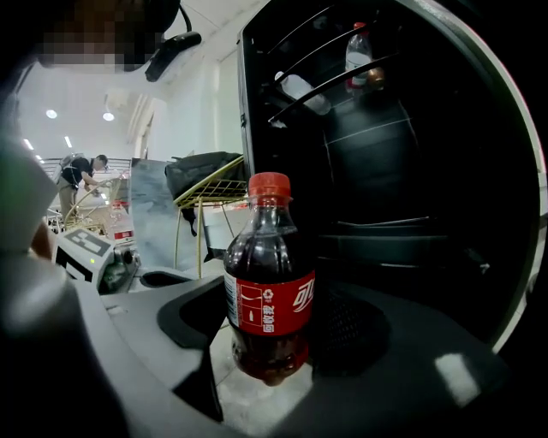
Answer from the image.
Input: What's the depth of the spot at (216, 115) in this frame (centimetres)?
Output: around 115.1 cm
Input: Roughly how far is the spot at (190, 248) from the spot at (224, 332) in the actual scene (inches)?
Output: around 28.9 in
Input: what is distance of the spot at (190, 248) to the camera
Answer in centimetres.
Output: around 86.6 cm
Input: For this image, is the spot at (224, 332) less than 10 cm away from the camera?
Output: no
